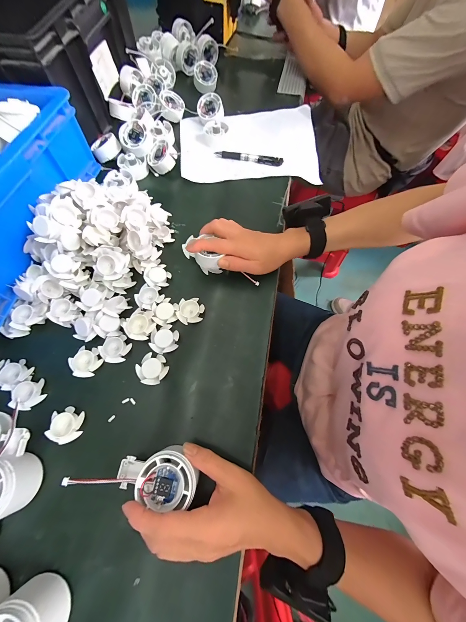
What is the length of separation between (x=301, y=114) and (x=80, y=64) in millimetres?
438

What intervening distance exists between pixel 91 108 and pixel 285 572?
754mm

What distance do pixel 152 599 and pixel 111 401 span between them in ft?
0.66

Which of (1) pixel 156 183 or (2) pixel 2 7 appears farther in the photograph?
(2) pixel 2 7

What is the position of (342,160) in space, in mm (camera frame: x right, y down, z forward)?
(335, -458, 723)

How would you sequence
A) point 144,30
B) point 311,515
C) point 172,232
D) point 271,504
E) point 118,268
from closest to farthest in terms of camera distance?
point 271,504
point 311,515
point 118,268
point 172,232
point 144,30

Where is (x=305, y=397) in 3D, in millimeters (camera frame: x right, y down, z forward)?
(131, 161, 420)

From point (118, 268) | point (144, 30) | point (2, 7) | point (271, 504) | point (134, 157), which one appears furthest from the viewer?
point (144, 30)

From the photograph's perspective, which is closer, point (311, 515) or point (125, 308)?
point (311, 515)

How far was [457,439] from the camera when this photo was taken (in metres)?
0.15

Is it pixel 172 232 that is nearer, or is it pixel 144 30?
pixel 172 232

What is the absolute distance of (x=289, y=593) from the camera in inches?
8.63

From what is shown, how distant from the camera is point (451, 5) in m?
0.43

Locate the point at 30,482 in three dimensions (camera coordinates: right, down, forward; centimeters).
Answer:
(-23.3, 19.8, 25.0)

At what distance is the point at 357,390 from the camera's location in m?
0.22

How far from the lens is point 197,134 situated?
0.52 meters

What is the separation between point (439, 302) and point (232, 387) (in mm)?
231

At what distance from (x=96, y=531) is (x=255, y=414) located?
21.8cm

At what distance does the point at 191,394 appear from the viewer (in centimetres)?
30.2

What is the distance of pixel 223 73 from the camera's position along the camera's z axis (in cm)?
63.1

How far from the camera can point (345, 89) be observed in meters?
0.55

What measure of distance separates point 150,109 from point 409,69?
544 millimetres

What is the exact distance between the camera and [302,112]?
53.1cm
